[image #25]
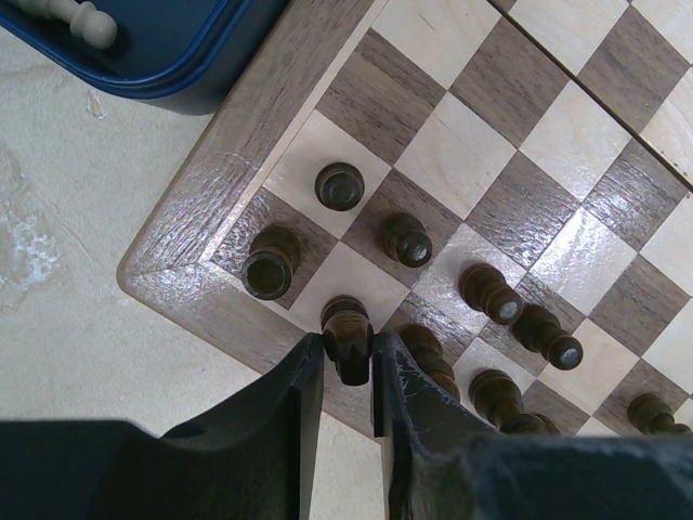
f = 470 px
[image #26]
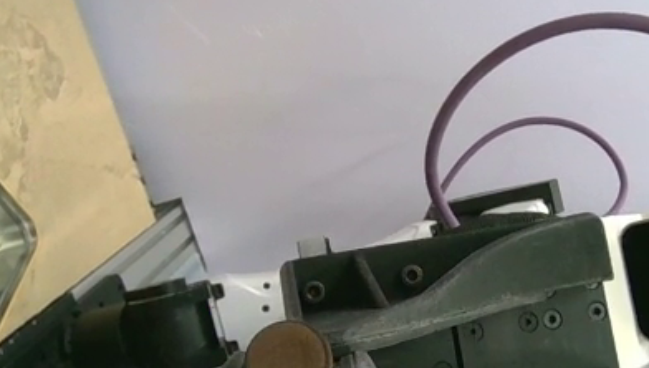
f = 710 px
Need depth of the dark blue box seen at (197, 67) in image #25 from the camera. The camera is separated from the dark blue box seen at (197, 67) in image #25 by 0.116 m.
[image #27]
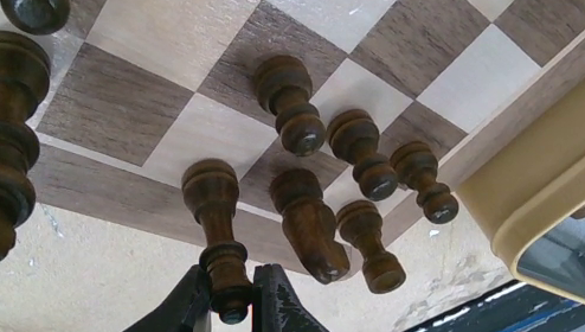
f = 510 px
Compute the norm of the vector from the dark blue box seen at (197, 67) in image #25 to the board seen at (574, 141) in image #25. In the real scene, the dark blue box seen at (197, 67) in image #25 and the board seen at (574, 141) in image #25 are separated by 0.119 m, point to point.
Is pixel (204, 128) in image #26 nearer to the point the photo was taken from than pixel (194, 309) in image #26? no
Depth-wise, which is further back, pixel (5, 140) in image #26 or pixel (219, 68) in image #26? Comparing how far pixel (5, 140) in image #26 and pixel (219, 68) in image #26 are from the camera, the farther is pixel (219, 68) in image #26.
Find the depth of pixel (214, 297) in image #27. In camera coordinates, pixel (214, 297) in image #27 has a depth of 0.121 m.
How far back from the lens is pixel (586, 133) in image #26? Along the camera's viewing axis, pixel (586, 133) in image #26 is 0.775 m out.
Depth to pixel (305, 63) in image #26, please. Along the camera's viewing axis, pixel (305, 63) in image #26 is 0.812 m out.
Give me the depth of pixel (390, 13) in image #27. Pixel (390, 13) in image #27 sits 0.135 m from the camera.
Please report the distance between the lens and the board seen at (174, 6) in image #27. Looking through the camera, the board seen at (174, 6) in image #27 is about 0.117 m away.
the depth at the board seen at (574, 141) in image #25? The scene depth at the board seen at (574, 141) in image #25 is 0.152 m.
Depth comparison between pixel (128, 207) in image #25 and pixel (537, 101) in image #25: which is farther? Of pixel (128, 207) in image #25 and pixel (537, 101) in image #25, the one sitting further away is pixel (128, 207) in image #25.
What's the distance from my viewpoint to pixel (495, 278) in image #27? The z-distance from the camera to pixel (495, 278) in image #27 is 0.321 m.
